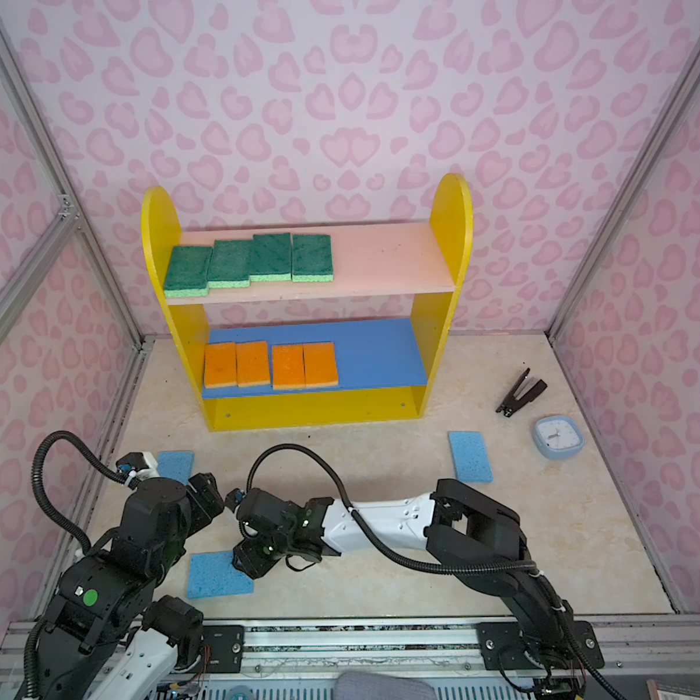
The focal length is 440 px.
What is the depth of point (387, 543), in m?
0.578
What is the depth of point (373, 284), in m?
0.747
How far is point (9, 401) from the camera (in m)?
0.794
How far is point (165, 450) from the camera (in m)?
1.001
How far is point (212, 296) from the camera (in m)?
0.735
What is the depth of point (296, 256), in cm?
76.4
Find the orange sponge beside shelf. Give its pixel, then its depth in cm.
(321, 367), 95.0 cm
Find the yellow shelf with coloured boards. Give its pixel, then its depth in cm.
(353, 319), 121.8 cm
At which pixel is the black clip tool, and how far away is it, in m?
(512, 403), 1.050 m
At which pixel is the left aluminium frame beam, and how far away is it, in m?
(42, 255), 0.826 m
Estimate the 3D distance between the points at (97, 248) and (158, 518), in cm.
77.2
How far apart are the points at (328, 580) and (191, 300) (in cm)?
56.9
